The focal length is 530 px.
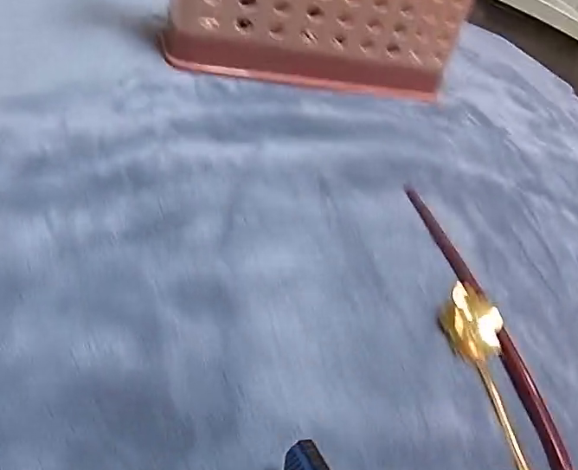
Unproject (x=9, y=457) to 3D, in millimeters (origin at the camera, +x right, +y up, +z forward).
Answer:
(-65, -53, 106)

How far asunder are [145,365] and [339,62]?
0.752ft

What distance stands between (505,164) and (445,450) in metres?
0.203

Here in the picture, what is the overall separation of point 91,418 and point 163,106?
0.160 meters

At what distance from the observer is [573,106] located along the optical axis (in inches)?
18.90

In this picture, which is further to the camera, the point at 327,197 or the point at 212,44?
the point at 212,44

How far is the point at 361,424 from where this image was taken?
147mm

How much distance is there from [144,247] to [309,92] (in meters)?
0.162

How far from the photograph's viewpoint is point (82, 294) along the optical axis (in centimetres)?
14.7

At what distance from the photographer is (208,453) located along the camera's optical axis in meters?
0.126

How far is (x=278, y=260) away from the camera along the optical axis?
18.5cm

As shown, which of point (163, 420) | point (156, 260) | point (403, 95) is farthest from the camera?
point (403, 95)

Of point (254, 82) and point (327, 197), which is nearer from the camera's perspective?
point (327, 197)

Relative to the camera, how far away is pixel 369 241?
209 millimetres

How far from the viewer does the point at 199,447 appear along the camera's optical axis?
12.6 cm

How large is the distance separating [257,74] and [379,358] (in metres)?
0.187

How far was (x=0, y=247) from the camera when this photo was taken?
0.491 ft

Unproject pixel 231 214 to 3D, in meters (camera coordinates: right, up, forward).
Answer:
(-0.021, 0.008, 0.194)

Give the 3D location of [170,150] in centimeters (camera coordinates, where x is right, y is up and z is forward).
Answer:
(-4.7, 3.5, 21.2)

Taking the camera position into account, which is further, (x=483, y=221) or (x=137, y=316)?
(x=483, y=221)

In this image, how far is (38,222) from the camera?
162mm

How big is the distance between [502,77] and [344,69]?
0.689ft

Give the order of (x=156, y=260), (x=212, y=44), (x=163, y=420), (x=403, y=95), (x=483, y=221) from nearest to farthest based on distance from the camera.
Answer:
1. (x=163, y=420)
2. (x=156, y=260)
3. (x=483, y=221)
4. (x=212, y=44)
5. (x=403, y=95)
